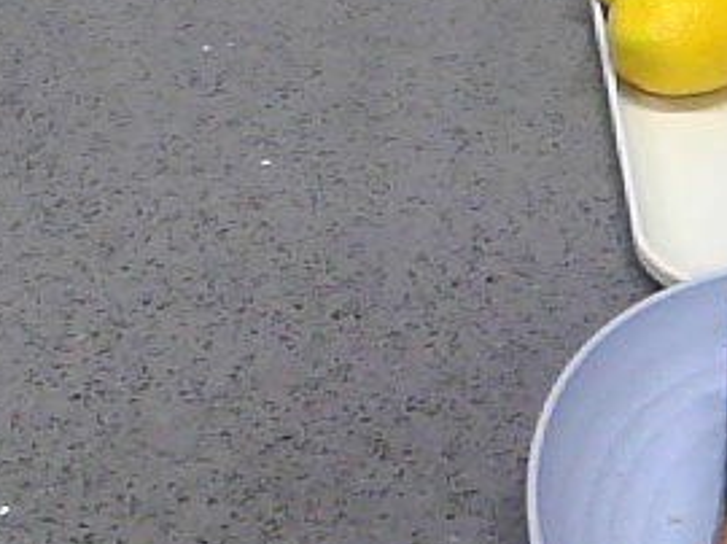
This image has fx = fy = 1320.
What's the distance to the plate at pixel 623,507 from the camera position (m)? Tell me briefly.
Seen from the camera, the plate at pixel 623,507 lies at a depth of 0.375 meters.
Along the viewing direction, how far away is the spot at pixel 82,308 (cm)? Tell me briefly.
The spot at pixel 82,308 appears at a camera distance of 45.2 centimeters.
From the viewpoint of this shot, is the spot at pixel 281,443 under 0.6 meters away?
Yes.
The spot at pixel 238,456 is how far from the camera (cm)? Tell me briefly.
From the lens, the spot at pixel 238,456 is about 39.8 centimeters away.
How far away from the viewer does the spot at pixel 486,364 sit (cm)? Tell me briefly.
The distance between the lens and the spot at pixel 486,364 is 43.2 centimeters.
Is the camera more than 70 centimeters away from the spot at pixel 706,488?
No.
